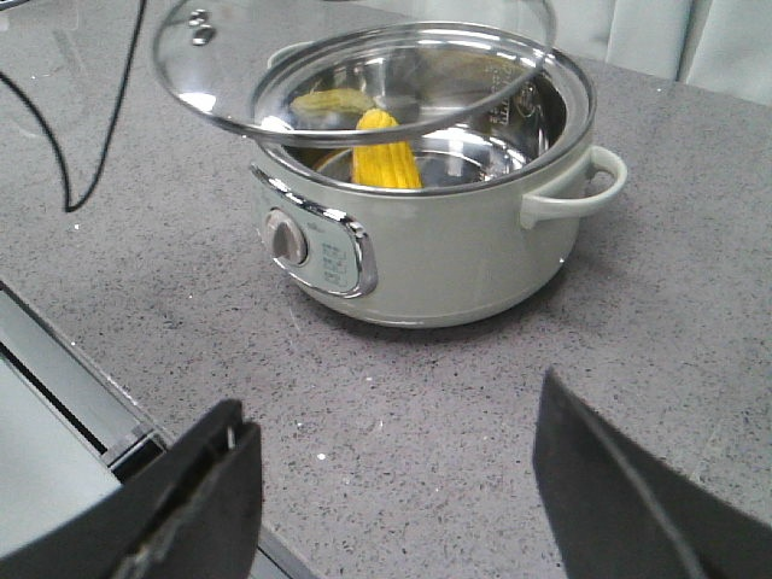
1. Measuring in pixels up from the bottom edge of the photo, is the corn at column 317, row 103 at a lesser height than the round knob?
no
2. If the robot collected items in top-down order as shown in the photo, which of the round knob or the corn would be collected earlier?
the corn
